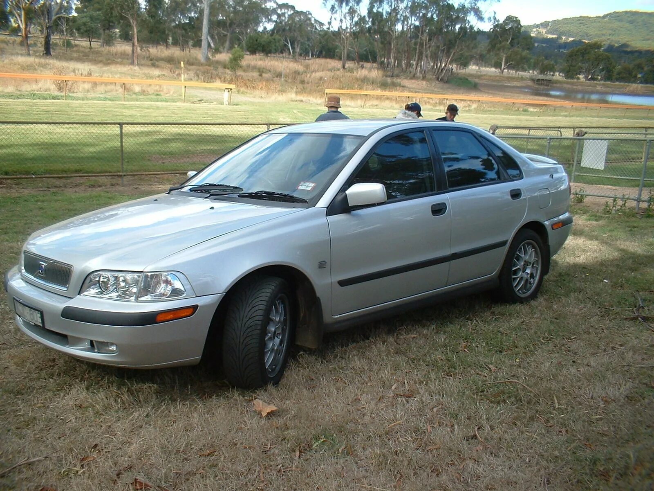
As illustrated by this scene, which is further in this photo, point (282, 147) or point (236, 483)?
point (282, 147)

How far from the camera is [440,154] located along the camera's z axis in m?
5.18

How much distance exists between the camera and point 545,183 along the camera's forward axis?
5996 mm

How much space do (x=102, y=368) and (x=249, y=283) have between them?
4.03ft

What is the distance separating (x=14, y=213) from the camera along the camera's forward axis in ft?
30.9

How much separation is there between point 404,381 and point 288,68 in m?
63.6

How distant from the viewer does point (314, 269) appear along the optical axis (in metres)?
4.17

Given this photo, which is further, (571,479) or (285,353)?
(285,353)

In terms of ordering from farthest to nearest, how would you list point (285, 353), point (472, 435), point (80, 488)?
point (285, 353)
point (472, 435)
point (80, 488)

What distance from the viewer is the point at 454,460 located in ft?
10.9

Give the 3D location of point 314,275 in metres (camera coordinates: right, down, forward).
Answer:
(-0.08, 0.18, 4.18)

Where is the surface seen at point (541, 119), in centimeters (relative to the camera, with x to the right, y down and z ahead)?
(1283, -751, 4000)

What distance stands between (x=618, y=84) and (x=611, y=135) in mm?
40542

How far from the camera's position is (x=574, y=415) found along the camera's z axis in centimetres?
377

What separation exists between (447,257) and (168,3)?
255 ft

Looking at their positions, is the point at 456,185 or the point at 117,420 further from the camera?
the point at 456,185

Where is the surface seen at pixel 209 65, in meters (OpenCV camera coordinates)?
(-10.79, -16.55, 61.69)

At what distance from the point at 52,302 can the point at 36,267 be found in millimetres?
389

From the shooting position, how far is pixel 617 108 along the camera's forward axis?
51.2m

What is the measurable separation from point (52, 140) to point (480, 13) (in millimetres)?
69662

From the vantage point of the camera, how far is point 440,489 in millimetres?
3066

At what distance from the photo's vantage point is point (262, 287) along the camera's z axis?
3.93 m

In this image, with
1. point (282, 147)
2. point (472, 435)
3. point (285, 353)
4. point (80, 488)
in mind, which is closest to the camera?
point (80, 488)
